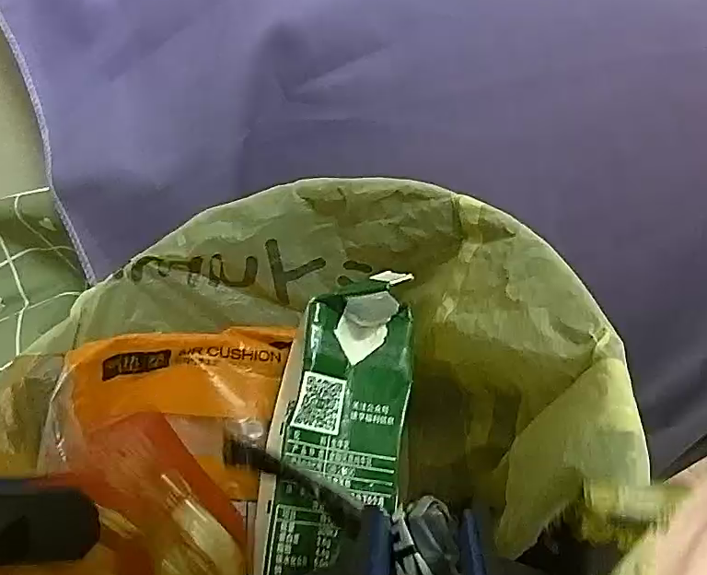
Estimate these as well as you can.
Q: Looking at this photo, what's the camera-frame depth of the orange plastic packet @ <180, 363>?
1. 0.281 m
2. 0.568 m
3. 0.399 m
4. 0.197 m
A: 4.
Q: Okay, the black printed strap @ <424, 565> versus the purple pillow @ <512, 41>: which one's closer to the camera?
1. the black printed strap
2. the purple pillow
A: 1.
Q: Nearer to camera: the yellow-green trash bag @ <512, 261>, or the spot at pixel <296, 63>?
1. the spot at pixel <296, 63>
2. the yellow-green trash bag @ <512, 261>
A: 2.
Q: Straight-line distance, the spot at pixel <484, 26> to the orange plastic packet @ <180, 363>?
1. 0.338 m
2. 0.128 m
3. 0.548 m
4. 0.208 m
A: 4.
